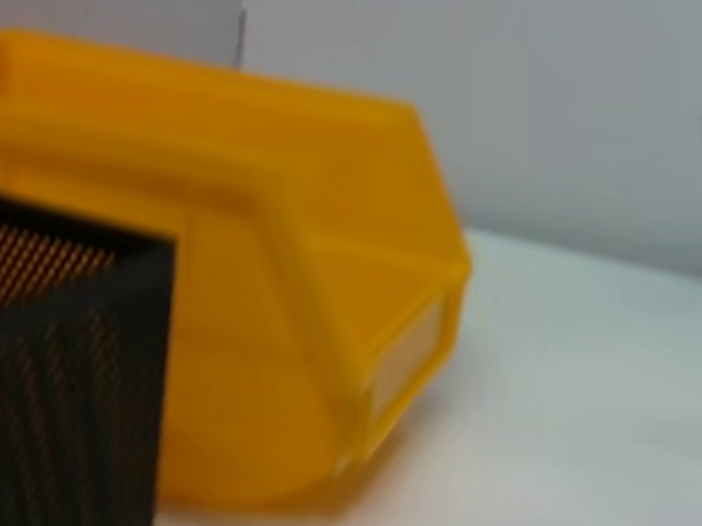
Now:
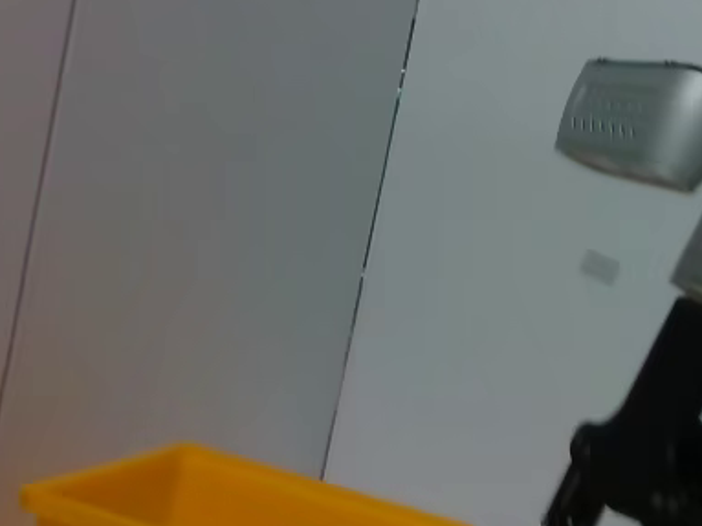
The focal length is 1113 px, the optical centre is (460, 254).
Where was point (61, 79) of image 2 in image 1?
out of view
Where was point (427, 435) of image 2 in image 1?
[356, 63]
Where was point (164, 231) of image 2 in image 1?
out of view
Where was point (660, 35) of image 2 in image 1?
out of view
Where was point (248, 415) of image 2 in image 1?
[121, 31]
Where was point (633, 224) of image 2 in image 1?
out of view
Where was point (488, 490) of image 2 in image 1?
[434, 123]
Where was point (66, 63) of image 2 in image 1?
out of view
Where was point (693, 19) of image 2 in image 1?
out of view
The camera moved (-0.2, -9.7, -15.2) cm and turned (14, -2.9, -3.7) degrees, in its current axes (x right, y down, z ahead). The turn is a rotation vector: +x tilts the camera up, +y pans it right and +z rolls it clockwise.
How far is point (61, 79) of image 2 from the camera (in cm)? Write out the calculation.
In image 1: out of view, so can't triangulate
Depth by eye ~ 56.7 cm
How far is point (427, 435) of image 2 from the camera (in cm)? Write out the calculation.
In image 1: (356, 63)
Lens distortion: small
With the camera's turn undone = (356, 63) rotated by (-14, 2.9, 3.7) degrees = (417, 333)
Disparity in y = 333 - 435 = -102 px
Pixels from centre = 333 - 254 = 79 px
Depth = (focal length * move down - pixels from centre * move ahead) / disparity = (1113 * (-9.7) - 79 * (-15.2)) / (-102) = (-10796.1 - (-1200.8)) / (-102) = -9595.3 / (-102) = 94.1 cm
